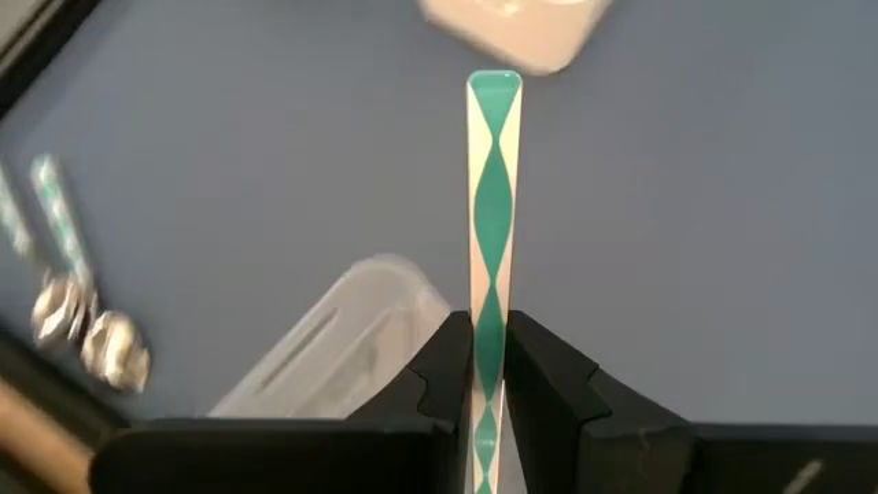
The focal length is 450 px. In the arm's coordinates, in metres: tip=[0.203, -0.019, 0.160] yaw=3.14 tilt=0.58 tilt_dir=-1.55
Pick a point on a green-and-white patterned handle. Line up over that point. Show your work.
Green-and-white patterned handle: pixel (495, 179)
Going straight down, the gripper lands at: (465, 344)
Gap right in the picture ~ 0.001 m
Gap up in the picture ~ 0.025 m
Picture right, in the arm's axes = (cos(yaw), sin(yaw)) = (cos(3.14), sin(3.14)) = (-1.000, 0.002)
Picture up, in the arm's axes = (-sin(yaw), cos(yaw)) = (-0.002, -1.000)
Move = gap right * picture right + gap up * picture up = 0.001 * (-1.000, 0.002) + 0.025 * (-0.002, -1.000) = (-0.001, -0.025) m
Target = tip + move = (0.203, -0.019) + (-0.001, -0.025) = (0.202, -0.044) m
Distance to move = sqrt((-0.001)**2 + (-0.025)**2) = 0.025 m
Lined up before moving (within 0.02 m)? 0.025 >= 0.02, so no
